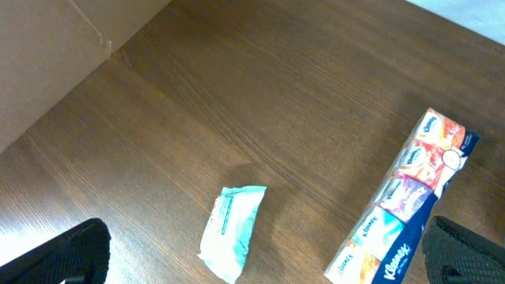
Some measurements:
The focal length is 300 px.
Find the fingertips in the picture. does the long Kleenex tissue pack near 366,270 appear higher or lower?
lower
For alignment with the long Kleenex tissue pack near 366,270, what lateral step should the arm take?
right: 103 mm
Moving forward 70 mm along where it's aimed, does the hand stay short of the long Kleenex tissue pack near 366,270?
yes
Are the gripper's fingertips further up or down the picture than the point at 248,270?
up
